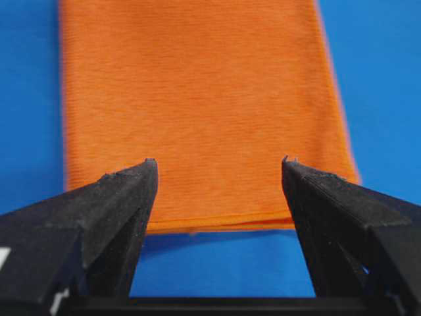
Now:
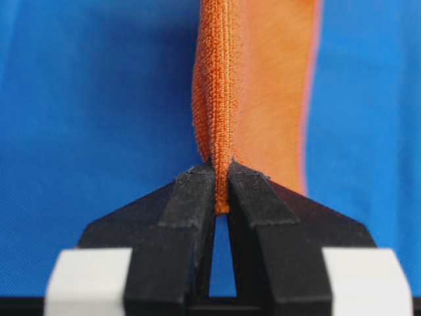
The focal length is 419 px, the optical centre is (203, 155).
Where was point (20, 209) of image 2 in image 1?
out of view
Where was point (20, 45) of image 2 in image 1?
out of view
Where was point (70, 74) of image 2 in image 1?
out of view
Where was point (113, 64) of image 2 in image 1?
out of view
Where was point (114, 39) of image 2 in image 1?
out of view
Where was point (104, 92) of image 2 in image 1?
out of view
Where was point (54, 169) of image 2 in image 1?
out of view
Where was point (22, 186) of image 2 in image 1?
out of view
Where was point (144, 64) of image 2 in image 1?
out of view
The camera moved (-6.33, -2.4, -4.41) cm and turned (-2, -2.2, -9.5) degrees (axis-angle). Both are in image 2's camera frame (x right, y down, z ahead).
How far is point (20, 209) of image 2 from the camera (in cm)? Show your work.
In image 1: out of view, so can't triangulate
Depth ~ 26.4 cm
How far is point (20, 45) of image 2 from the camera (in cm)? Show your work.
In image 1: out of view, so can't triangulate
Depth ~ 28.5 cm
